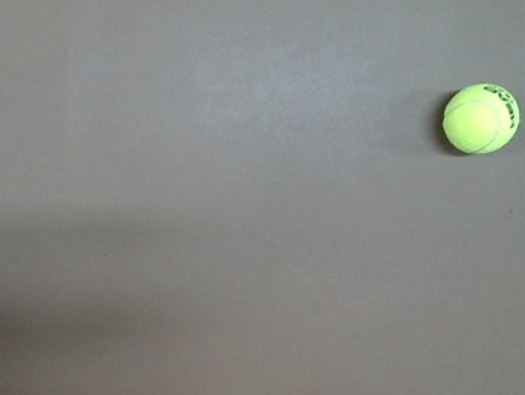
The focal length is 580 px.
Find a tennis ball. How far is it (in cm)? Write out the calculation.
Pixel: (480, 122)
Edge pixels: (480, 84), (480, 153)
Apparent size = 153 - 84 = 69 px
Physical size ≈ 6.5 cm
Depth = focal length × physical size / apparent size = 580 × 6.5 / 69 = 54.6 cm
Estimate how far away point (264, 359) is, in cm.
65.0
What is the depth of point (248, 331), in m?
0.644
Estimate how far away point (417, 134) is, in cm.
59.9
